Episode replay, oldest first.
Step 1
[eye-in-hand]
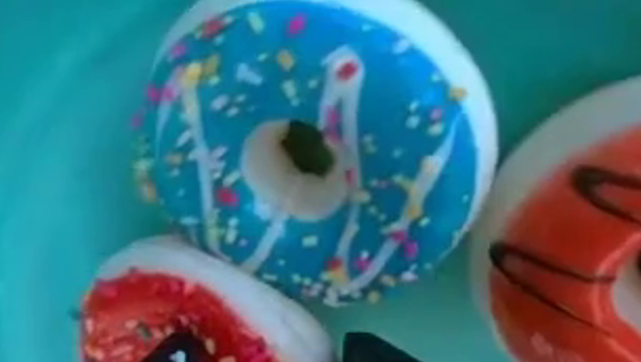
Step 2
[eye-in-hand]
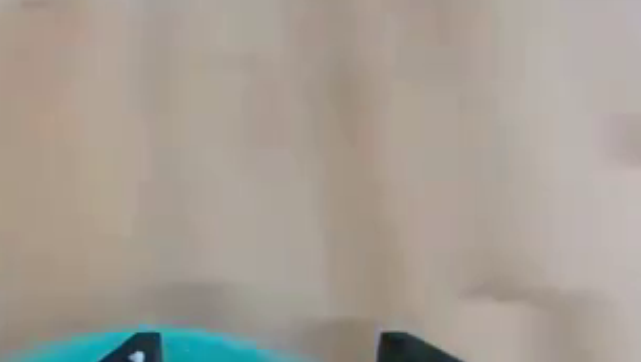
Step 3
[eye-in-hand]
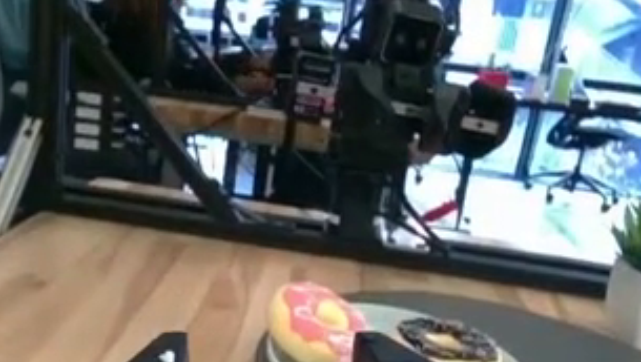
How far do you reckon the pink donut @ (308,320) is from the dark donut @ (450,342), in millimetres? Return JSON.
{"estimate_mm": 110}
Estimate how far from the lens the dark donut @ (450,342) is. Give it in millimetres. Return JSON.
{"estimate_mm": 506}
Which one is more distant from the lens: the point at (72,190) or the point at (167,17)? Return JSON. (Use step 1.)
{"estimate": "point at (72,190)"}
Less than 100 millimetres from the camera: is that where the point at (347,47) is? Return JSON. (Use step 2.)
{"estimate": false}
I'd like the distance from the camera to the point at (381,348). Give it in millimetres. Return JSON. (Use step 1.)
{"estimate_mm": 97}
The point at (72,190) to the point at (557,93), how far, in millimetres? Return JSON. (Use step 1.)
{"estimate_mm": 81}
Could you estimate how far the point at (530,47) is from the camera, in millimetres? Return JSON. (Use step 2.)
{"estimate_mm": 289}
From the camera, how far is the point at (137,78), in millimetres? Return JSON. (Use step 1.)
{"estimate_mm": 108}
